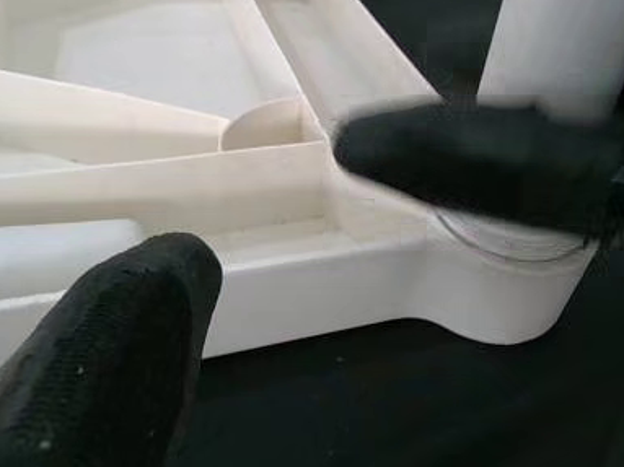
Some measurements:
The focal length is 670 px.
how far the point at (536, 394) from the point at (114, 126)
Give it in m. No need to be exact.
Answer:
0.19 m.
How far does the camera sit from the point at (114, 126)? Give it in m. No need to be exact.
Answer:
0.27 m.
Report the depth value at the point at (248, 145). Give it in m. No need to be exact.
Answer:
0.26 m.
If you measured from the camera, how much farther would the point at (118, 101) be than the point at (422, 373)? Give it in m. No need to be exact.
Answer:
0.05 m.
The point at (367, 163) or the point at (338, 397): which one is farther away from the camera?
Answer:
The point at (338, 397).
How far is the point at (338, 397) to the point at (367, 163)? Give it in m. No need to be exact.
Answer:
0.09 m.
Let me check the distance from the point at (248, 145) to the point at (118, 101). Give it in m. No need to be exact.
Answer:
0.06 m.
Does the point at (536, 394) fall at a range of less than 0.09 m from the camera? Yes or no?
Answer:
No.
